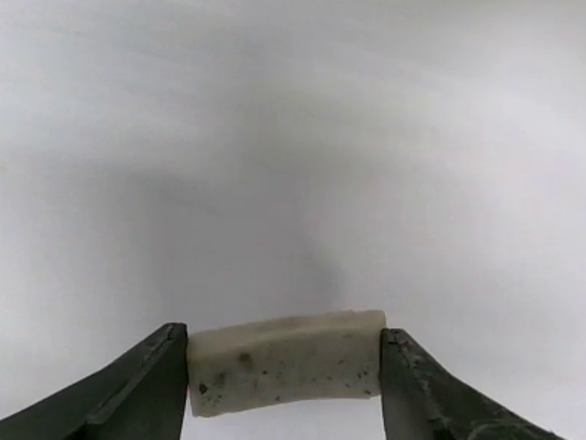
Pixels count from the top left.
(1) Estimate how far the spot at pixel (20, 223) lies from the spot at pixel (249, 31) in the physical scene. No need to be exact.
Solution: About 9 centimetres apart.
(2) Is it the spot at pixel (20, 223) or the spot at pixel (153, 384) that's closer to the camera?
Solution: The spot at pixel (153, 384) sits closer.
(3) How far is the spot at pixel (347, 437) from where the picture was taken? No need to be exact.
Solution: Around 23 centimetres.
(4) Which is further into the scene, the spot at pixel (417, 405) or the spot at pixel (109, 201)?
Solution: It's the spot at pixel (109, 201).
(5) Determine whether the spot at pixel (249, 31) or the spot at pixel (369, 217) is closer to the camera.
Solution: The spot at pixel (249, 31) is nearer the lens.
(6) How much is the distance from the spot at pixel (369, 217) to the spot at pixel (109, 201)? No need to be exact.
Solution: Looks like 8 centimetres.
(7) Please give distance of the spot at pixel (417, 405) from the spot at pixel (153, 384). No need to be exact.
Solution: It comes to 5 centimetres.
